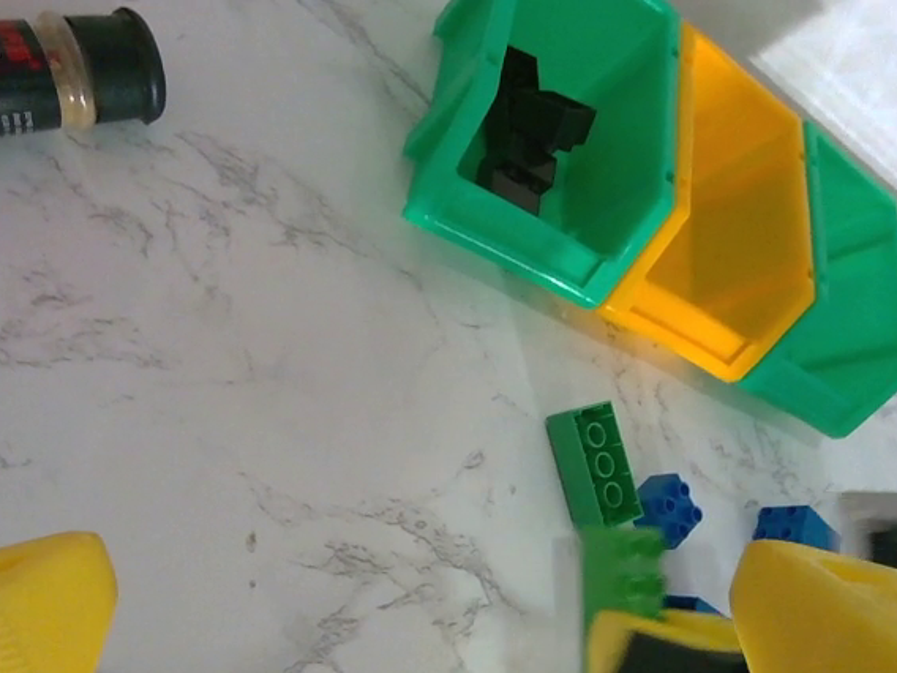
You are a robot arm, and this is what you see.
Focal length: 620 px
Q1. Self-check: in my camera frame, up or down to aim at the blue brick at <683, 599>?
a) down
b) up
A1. a

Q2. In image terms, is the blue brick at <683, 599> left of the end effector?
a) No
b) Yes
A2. a

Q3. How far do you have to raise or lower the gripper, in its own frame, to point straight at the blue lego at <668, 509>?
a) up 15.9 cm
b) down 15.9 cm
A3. b

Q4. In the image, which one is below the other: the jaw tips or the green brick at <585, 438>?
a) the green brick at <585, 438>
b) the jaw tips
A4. b

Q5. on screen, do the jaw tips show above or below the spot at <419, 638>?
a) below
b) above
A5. b

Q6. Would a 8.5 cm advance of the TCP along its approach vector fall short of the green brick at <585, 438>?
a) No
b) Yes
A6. b

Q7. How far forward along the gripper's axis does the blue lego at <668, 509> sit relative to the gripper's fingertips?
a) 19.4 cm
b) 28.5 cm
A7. a

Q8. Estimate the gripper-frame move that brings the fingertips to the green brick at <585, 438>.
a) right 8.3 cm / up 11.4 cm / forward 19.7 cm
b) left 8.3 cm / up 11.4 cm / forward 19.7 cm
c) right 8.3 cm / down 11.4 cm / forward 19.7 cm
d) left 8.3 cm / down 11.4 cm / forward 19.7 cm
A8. c

